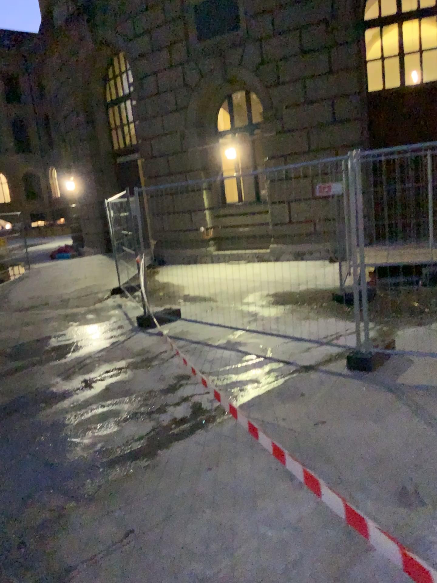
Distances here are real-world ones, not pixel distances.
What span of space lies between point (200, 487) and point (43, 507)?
90 cm

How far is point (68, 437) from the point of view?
362 cm

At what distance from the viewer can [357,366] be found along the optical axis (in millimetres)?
4363

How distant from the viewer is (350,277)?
4.55m

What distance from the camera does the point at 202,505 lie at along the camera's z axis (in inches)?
105

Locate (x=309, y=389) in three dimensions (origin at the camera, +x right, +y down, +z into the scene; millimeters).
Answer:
(771, 873, 4047)

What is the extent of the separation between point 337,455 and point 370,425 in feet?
1.51

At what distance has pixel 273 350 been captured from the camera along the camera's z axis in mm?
4992

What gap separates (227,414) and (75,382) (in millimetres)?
1741

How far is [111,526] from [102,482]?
17.1 inches

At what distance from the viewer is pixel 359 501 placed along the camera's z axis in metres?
2.56

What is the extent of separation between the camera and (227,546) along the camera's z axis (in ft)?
7.67

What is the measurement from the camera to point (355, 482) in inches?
107

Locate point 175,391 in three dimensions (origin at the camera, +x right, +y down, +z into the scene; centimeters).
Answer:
(-37, 95, 429)

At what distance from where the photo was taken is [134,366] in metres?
4.98

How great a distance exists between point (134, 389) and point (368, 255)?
2448 millimetres

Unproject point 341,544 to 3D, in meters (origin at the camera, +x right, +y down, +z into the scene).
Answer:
(0.58, 1.21, 2.26)

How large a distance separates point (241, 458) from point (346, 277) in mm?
2224
